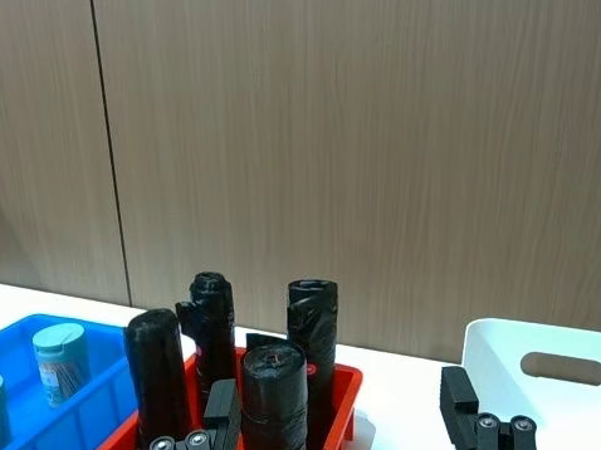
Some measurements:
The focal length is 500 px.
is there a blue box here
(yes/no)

yes

